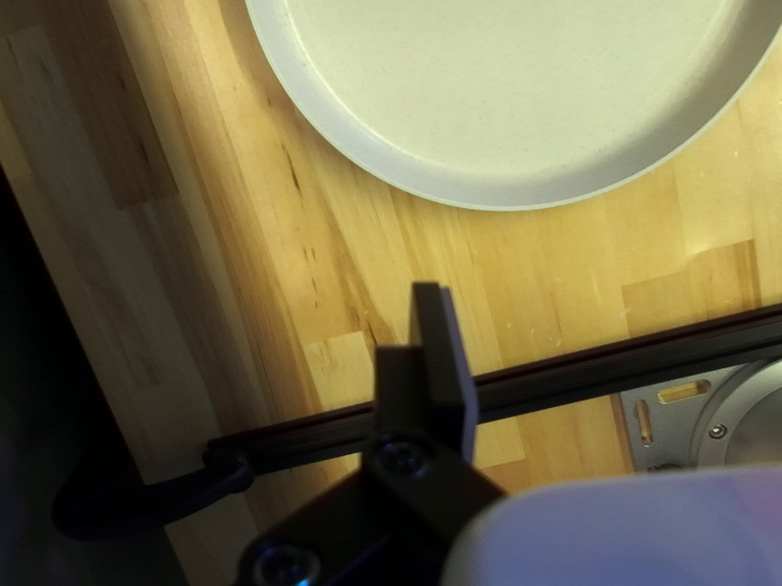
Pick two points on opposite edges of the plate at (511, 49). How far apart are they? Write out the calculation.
True size ≈ 22.4 cm
Edge pixels: (268, 60), (761, 60)
Apparent size = 761 − 268 = 493 px
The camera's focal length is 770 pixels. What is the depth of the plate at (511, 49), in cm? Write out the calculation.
Distance = focal length × true size ÷ apparent size = 770 × 22.4 ÷ 493 = 35.0 cm
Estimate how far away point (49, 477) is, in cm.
51.1
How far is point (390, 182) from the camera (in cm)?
37.0
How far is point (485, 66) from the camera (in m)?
0.364
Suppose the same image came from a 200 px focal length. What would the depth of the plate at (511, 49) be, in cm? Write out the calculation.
Distance = focal length × true size ÷ apparent size = 200 × 22.4 ÷ 493 = 9.1 cm
